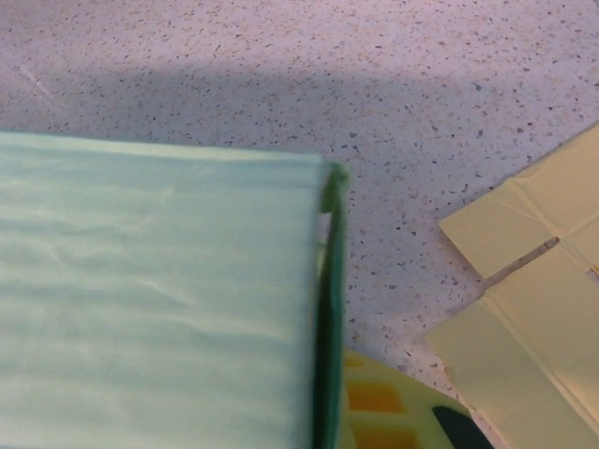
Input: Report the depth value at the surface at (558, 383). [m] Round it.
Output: about 0.16 m
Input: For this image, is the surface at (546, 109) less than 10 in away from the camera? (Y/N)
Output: Y
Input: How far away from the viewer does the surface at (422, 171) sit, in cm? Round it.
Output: about 21 cm
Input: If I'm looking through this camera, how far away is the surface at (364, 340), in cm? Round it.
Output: about 19 cm
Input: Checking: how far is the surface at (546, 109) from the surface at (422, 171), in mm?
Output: about 76 mm
